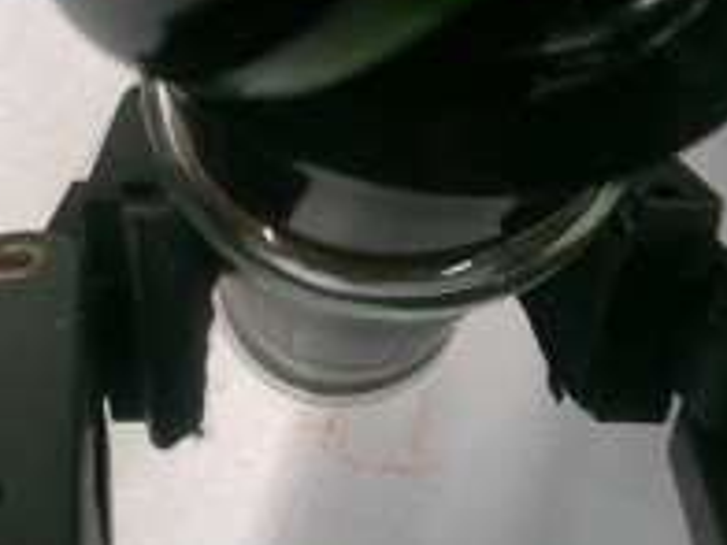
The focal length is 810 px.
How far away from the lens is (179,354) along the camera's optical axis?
93mm

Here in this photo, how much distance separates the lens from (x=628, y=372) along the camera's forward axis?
0.10 m

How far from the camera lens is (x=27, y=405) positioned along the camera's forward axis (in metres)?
0.06

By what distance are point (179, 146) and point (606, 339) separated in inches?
2.13

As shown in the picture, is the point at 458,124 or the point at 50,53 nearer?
the point at 458,124

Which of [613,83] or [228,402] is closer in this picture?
[613,83]

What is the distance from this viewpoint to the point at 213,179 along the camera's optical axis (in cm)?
8.9

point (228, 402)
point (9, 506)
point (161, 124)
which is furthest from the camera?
point (228, 402)

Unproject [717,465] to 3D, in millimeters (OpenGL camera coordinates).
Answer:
(34, -18, -81)

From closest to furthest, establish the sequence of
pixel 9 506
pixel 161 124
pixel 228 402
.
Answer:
pixel 9 506 < pixel 161 124 < pixel 228 402

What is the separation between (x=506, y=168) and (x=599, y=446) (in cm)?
17.2

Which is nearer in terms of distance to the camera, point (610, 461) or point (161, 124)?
point (161, 124)

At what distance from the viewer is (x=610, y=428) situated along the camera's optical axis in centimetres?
22.3

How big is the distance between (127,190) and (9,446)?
1.56 inches

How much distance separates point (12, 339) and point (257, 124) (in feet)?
0.09

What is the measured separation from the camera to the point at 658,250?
0.302 feet

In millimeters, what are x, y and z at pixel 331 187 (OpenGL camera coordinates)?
(-3, 8, -78)

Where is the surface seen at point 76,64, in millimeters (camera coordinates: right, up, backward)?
(-85, 61, -227)

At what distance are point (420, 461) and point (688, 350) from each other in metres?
0.13

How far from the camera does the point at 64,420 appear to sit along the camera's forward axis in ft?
0.20

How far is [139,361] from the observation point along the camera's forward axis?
92 millimetres

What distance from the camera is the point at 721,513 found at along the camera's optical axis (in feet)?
0.25

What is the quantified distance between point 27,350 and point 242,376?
0.15 metres
